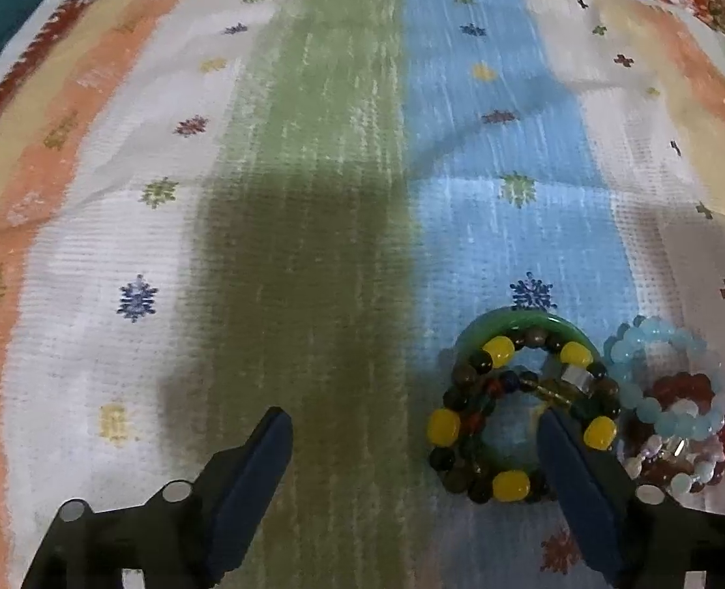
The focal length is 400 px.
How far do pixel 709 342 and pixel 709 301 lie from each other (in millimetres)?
26

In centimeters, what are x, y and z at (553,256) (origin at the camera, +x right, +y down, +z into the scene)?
(9.3, -1.9, 18.0)

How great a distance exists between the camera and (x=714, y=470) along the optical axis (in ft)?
0.415

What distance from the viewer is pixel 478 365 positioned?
0.150 m

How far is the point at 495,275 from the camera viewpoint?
0.579 ft

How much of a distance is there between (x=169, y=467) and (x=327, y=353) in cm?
8.3

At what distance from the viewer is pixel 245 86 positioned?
23.0 centimetres

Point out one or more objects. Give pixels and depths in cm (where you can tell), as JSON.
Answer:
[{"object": "green bangle", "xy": [512, 325]}, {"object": "striped cloth", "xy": [337, 141], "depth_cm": 20.9}, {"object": "dark-and-yellow bead bracelet", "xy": [473, 441]}, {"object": "light blue bead bracelet", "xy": [662, 376]}]

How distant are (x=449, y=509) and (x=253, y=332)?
107mm

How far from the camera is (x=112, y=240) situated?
0.600ft

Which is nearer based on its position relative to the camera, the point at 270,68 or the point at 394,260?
the point at 394,260

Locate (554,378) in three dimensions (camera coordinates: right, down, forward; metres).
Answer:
(0.082, 0.036, 0.155)

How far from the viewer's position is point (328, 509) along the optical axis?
135 millimetres

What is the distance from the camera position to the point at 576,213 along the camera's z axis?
189 mm

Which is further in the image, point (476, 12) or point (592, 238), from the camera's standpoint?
point (476, 12)

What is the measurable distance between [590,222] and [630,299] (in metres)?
0.047

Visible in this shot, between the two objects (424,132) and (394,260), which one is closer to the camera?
(394,260)

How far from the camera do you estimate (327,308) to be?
170 mm
